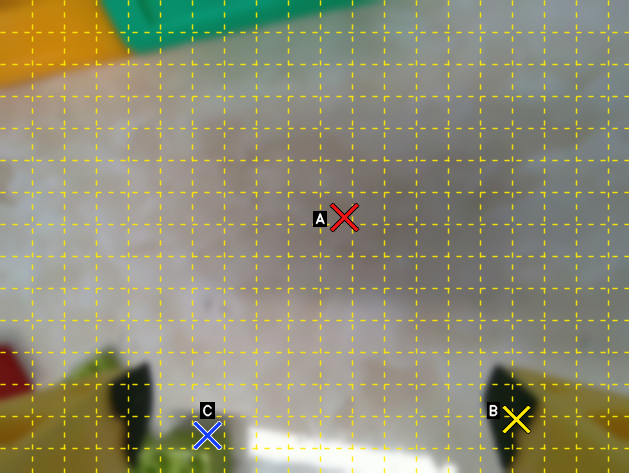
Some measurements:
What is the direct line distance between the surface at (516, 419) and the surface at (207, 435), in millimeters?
~141 millimeters
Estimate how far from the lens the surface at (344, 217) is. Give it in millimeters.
~168 millimeters
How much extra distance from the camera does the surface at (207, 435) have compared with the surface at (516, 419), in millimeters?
~95 millimeters
